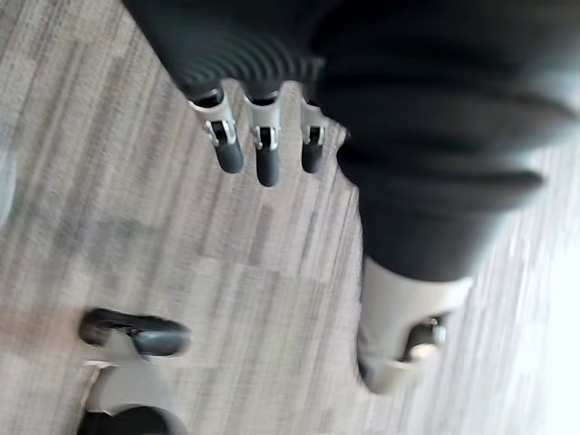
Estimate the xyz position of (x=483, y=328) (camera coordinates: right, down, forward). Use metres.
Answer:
(0.770, 0.428, 1.139)

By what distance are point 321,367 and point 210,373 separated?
303 mm

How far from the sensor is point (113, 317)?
51.9 cm

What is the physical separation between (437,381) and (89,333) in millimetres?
1086

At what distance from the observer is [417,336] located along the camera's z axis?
70 millimetres

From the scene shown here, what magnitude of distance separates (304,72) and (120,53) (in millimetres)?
638

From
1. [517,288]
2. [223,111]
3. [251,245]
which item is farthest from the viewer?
[517,288]

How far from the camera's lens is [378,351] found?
7.4cm

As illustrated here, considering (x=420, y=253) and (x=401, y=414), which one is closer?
(x=420, y=253)

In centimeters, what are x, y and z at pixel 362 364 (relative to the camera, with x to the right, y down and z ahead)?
(1.9, 4.1, 8.0)

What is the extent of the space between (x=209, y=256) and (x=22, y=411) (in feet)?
1.334

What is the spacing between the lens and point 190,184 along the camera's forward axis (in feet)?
1.915

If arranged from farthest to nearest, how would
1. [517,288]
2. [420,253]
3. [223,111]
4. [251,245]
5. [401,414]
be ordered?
[517,288] > [401,414] > [251,245] > [223,111] > [420,253]

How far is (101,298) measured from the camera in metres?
0.517

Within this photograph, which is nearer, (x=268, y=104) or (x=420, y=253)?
(x=420, y=253)

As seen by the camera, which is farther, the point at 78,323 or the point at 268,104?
the point at 78,323

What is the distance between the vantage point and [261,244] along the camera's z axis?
0.661 metres

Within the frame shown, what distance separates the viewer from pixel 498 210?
58 mm

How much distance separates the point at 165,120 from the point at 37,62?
21.6cm

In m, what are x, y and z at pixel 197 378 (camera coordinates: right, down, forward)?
(-0.220, 0.335, 0.601)

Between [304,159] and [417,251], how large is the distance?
5.23 inches

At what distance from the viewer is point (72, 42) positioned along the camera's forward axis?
0.494 meters

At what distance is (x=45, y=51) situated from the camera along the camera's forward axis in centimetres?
47.7
